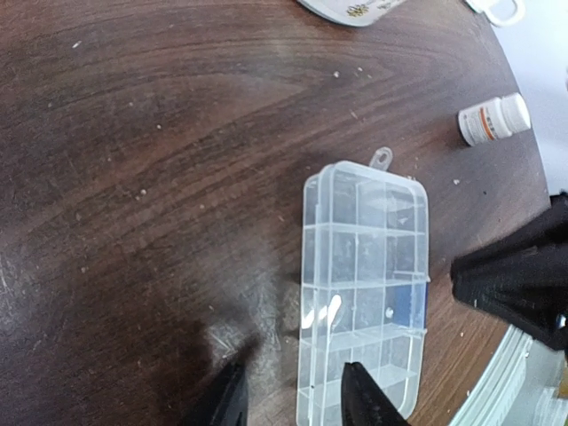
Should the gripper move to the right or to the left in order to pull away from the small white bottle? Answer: Left
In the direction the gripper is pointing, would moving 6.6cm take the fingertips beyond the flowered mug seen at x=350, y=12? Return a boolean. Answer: False
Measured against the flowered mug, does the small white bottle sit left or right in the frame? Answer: Right
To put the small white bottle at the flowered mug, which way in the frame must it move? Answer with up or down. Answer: Up
